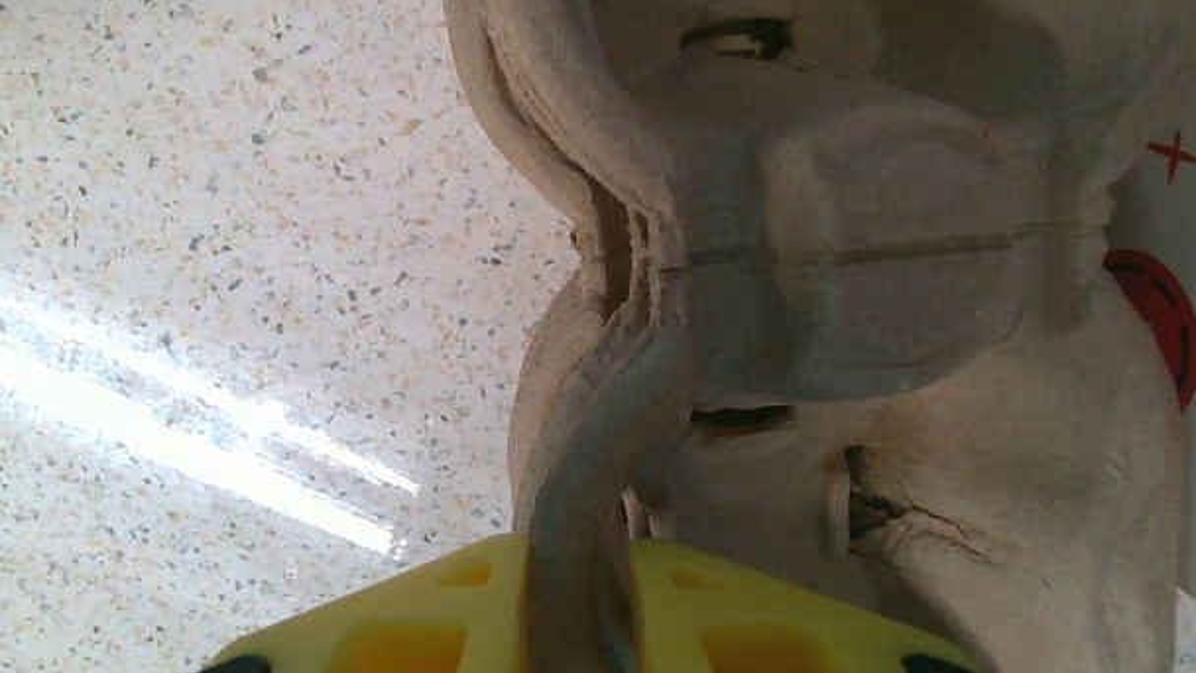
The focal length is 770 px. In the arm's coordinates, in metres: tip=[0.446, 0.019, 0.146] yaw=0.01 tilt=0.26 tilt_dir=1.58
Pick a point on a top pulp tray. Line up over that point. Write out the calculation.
Top pulp tray: pixel (862, 260)
Going straight down, the gripper lands at: (580, 573)
Offset right in the image ≈ 0.033 m
Offset up in the image ≈ 0.037 m
Image right, in the arm's axes = (cos(yaw), sin(yaw)) = (cos(0.01), sin(0.01)) = (1.000, 0.010)
Image up, in the arm's axes = (-sin(yaw), cos(yaw)) = (-0.010, 1.000)
Move = offset right × image right + offset up × image up = 0.033 × (1.000, 0.010) + 0.037 × (-0.010, 1.000) = (0.033, 0.037) m
New position = tip + move = (0.446, 0.019) + (0.033, 0.037) = (0.479, 0.056) m
Length of the move = √(0.033² + 0.037²) = 0.050 m
Lined up before moving (within 0.02 m)? 0.050 ≥ 0.02, so no
